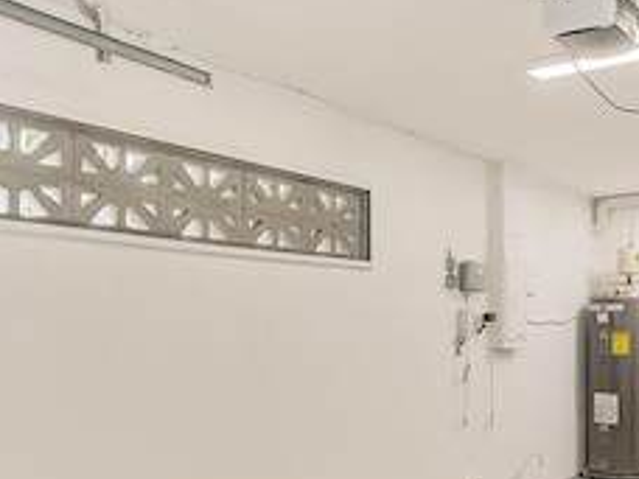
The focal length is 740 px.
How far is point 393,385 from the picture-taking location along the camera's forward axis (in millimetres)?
4173

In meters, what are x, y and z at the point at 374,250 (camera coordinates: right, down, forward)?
(0.34, 0.08, 4.16)

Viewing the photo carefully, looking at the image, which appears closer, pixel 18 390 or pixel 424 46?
pixel 18 390

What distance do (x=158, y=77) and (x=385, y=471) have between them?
7.67 feet

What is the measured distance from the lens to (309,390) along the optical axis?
12.1ft

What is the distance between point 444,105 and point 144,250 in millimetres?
1790

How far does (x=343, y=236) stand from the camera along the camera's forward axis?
4034 mm

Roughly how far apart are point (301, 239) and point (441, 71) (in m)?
1.05

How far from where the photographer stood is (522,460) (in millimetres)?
5223

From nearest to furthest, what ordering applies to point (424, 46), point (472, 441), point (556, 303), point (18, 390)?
point (18, 390)
point (424, 46)
point (472, 441)
point (556, 303)

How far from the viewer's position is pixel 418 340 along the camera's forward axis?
4.39 m

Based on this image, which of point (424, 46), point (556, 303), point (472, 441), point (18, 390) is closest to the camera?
point (18, 390)

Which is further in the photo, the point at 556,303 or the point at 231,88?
the point at 556,303

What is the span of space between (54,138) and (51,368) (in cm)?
83

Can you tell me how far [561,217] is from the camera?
19.7ft

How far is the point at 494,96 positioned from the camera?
12.5ft

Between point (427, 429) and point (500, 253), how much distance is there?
140 centimetres

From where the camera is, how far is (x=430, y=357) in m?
4.46

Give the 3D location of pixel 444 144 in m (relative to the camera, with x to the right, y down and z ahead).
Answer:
(0.84, -0.58, 4.80)

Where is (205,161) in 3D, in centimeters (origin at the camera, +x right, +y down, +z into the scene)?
(-45, -31, 342)

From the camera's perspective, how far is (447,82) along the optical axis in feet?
12.0

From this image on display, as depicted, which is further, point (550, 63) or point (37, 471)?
point (550, 63)

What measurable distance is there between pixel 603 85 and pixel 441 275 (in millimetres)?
1560
